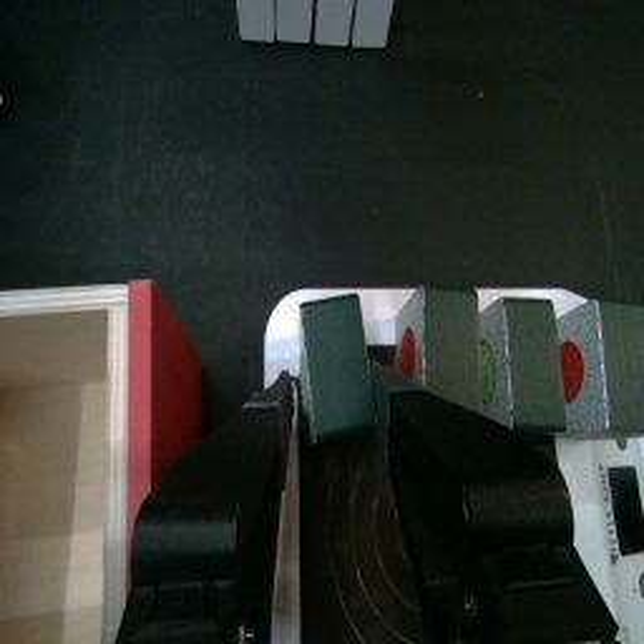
[request] Depth comparison between the spot at pixel x=605, y=516 and the spot at pixel x=582, y=84: which is farther? Return JSON.
[reply] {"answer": "spot at pixel x=582, y=84"}
[request] Depth comparison between the spot at pixel x=416, y=360 and the spot at pixel x=76, y=423: which is farther? Return JSON.
[reply] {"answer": "spot at pixel x=76, y=423"}
[request] Depth comparison between the spot at pixel x=285, y=101 and the spot at pixel x=232, y=350: which is farther? Return JSON.
[reply] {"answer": "spot at pixel x=285, y=101"}
[request] Find the depth of the spot at pixel x=270, y=207. Measure in cm. Roughly is fine. Return JSON.
[reply] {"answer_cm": 22}
[request] Calculate the distance from the spot at pixel x=270, y=207 to the spot at pixel x=416, y=360. Measure in cm. Roughly is fine. Return JSON.
[reply] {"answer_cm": 11}
